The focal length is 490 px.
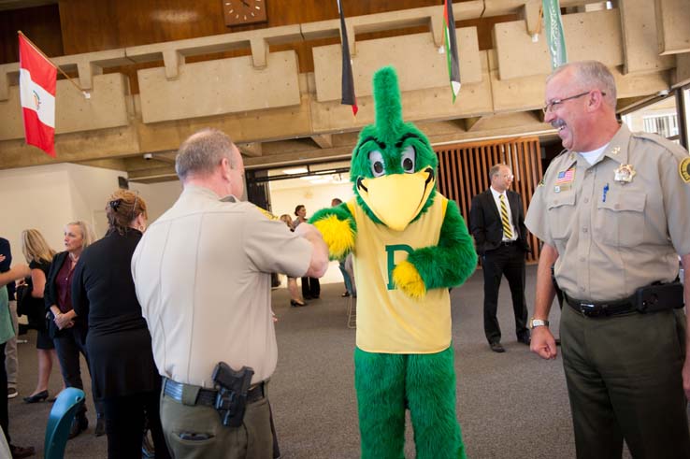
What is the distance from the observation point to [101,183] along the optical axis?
8.13m

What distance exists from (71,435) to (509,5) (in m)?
6.12

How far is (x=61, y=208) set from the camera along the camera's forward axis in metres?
7.13

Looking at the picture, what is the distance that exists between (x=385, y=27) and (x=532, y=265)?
6.49 m

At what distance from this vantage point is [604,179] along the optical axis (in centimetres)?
170

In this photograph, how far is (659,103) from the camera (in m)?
7.16

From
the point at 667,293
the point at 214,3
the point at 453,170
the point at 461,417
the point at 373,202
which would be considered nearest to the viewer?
the point at 667,293

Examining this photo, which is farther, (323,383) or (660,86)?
(660,86)

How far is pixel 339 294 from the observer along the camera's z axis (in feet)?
29.5

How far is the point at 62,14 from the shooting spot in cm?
895

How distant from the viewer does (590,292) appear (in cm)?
168

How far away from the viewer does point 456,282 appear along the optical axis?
6.83 ft

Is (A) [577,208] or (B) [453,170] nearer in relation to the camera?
(A) [577,208]

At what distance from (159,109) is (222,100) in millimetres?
845

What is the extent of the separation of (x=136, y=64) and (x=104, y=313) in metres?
7.89

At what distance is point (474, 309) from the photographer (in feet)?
21.9

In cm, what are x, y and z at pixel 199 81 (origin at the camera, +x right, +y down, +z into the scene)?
(-181, -184, 616)

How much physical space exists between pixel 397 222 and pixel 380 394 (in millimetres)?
718

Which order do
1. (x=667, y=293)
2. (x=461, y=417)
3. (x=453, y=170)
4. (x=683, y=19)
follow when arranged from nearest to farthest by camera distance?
(x=667, y=293)
(x=461, y=417)
(x=683, y=19)
(x=453, y=170)

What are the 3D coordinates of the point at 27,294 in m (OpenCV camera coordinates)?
(-2.78, 0.57, 4.34)

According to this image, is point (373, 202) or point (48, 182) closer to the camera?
point (373, 202)

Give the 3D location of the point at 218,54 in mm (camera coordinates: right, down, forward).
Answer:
(-2234, -3083, 8727)

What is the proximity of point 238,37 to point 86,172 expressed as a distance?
11.1 ft
